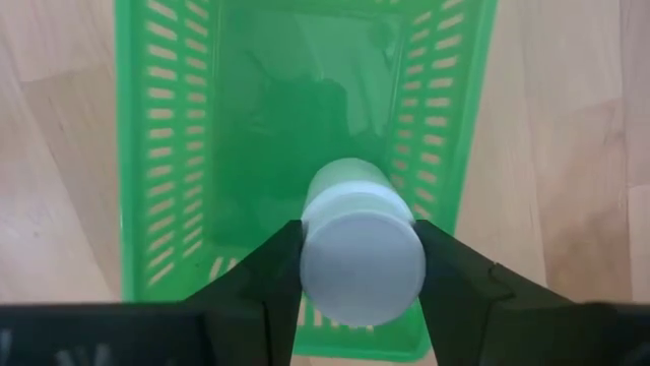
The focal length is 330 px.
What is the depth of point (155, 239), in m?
0.125
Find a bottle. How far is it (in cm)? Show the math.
Pixel: (361, 244)
Endpoints: (304, 242), (420, 242)
Apparent size = 420 - 304 = 116 px
True size ≈ 3.0 cm
Depth = focal length · true size / apparent size = 330 · 3.0 / 116 = 8.5 cm
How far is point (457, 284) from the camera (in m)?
0.068
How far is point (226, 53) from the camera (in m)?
0.150
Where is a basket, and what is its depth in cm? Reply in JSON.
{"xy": [164, 153], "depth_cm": 12.7}
